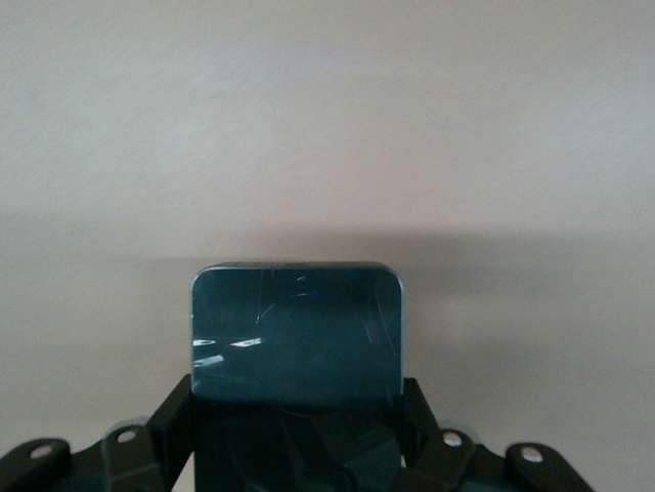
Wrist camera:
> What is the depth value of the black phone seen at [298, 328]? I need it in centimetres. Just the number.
13.7
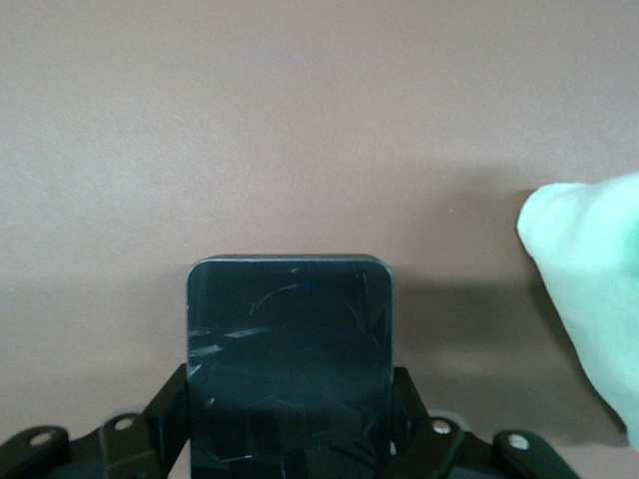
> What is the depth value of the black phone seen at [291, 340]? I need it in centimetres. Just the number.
13.3
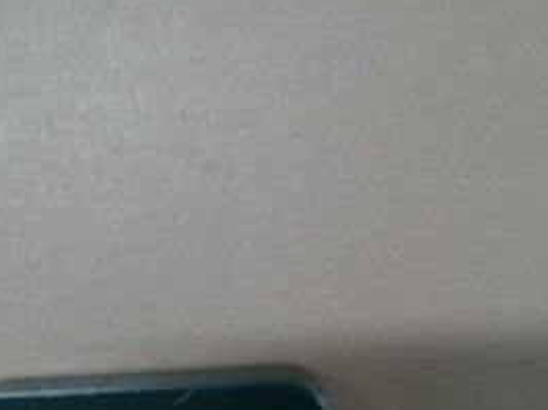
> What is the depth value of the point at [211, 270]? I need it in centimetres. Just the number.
15.7
